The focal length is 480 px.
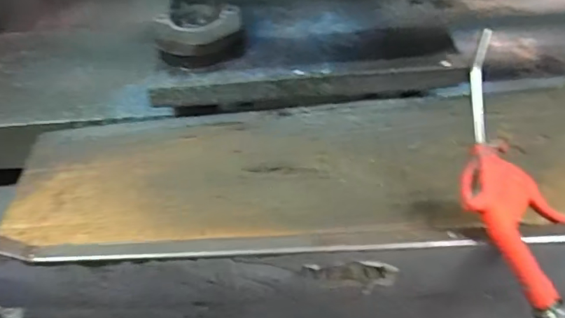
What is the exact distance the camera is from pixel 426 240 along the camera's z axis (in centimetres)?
39.5

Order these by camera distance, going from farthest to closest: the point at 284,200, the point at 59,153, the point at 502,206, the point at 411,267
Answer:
1. the point at 59,153
2. the point at 284,200
3. the point at 411,267
4. the point at 502,206

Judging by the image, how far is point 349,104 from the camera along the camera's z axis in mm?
552

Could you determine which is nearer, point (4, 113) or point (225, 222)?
point (225, 222)

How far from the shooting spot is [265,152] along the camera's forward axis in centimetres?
50.3

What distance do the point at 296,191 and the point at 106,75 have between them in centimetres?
36.3

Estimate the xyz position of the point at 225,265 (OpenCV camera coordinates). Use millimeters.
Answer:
(-49, 90, 405)

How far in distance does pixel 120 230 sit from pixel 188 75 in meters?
0.21

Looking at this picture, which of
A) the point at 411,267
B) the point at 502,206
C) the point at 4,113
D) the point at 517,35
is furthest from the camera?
the point at 517,35

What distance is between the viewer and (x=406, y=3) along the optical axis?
0.65 m

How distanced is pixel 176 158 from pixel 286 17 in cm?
24.8

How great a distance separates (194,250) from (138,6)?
0.73 m

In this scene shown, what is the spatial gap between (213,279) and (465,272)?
0.22m

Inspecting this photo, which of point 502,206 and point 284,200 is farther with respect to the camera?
point 284,200

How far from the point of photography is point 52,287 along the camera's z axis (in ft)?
1.43

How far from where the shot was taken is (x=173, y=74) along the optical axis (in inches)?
22.41

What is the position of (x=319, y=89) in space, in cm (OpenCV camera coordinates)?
(4.1, -7.7, 55.2)

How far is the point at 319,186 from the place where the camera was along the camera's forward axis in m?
0.47

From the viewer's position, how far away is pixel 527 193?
1.287 feet

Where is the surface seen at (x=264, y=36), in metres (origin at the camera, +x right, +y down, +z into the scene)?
(-0.024, -0.151, 0.608)

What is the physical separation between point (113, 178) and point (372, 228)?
27.3cm

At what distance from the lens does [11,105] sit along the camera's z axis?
626 millimetres

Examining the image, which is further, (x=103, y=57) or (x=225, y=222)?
(x=103, y=57)
